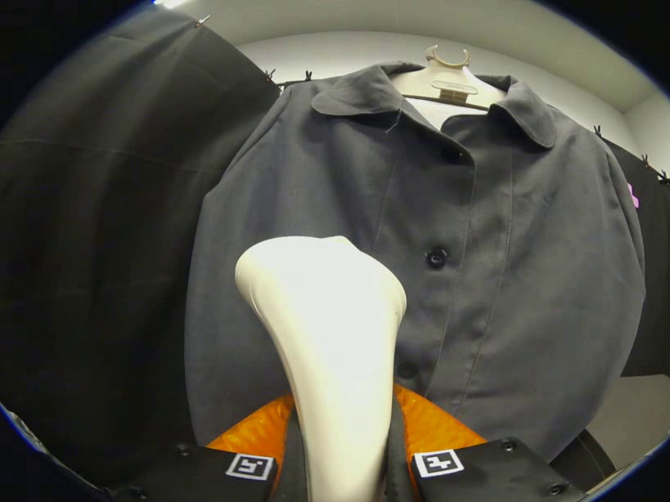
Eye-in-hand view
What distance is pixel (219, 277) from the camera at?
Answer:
20.5cm.
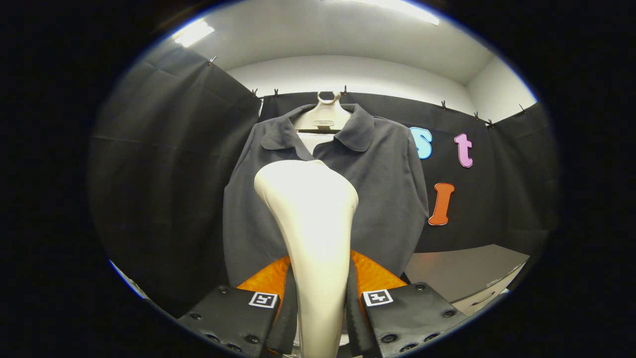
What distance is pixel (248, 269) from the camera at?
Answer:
28.5cm.
